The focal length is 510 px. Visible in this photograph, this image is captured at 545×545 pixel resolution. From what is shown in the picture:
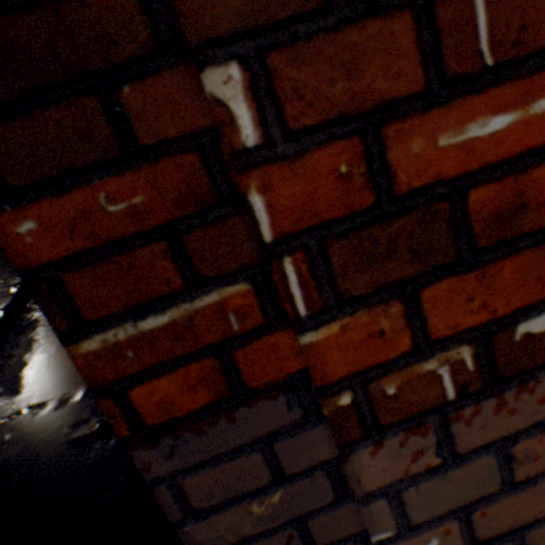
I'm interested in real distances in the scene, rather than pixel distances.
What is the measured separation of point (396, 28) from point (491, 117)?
132 mm

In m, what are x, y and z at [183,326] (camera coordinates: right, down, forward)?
(-0.11, 0.07, 0.71)

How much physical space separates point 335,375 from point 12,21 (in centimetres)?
50

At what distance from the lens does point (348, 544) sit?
0.95 m

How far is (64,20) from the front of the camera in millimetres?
529

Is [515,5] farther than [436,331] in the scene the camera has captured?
No

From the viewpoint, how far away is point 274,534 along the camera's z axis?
91cm

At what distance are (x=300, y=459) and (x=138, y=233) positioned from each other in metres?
0.45

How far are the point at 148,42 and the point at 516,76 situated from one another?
15.1 inches

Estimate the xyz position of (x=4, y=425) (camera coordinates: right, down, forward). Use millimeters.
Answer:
(-1909, 1076, 4051)

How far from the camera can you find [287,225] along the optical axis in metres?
0.49

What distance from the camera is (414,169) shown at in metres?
0.48

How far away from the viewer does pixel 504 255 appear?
54 centimetres

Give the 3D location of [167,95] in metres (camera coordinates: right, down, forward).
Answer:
(-0.12, -0.20, 0.57)

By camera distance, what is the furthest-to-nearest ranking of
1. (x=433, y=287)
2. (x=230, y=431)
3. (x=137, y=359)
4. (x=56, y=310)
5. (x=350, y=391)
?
1. (x=230, y=431)
2. (x=137, y=359)
3. (x=56, y=310)
4. (x=350, y=391)
5. (x=433, y=287)

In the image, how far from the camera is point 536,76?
1.50 feet

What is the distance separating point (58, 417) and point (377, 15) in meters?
4.02

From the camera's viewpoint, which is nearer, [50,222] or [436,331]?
[436,331]

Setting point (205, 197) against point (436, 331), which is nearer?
point (436, 331)

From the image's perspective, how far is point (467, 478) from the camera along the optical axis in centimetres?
69

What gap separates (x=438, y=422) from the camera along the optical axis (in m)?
0.64

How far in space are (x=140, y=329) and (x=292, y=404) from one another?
26 centimetres

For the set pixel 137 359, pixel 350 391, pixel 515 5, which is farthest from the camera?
pixel 137 359
